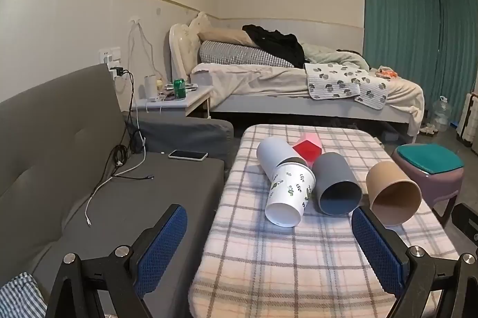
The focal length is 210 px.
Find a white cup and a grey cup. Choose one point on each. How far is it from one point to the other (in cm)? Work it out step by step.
White cup: pixel (292, 185), depth ≈ 29.5 cm
Grey cup: pixel (338, 194), depth ≈ 34.9 cm
Offset in the image plane ≈ 9.2 cm
Depth offset = 34.9 - 29.5 = 5.4 cm
Total distance = √(offset in the image plane² + depth offset²) = √(9.2² + 5.4²) = 10.7 cm
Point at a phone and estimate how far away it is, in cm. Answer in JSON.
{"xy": [177, 153], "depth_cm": 86.2}
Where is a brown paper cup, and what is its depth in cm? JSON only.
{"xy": [394, 195], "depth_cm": 32.7}
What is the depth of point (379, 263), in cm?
7.0
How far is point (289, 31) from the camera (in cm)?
262.2
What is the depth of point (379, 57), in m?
2.697
